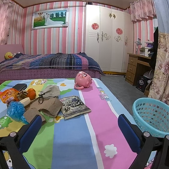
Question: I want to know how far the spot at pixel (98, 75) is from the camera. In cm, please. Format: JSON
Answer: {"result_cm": 123.1}

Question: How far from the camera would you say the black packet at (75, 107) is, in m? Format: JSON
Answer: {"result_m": 0.294}

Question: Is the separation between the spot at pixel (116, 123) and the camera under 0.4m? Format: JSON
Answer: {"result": true}

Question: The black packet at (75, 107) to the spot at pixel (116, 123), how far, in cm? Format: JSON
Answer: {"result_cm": 14.1}

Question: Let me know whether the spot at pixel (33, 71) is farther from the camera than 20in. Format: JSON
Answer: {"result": true}

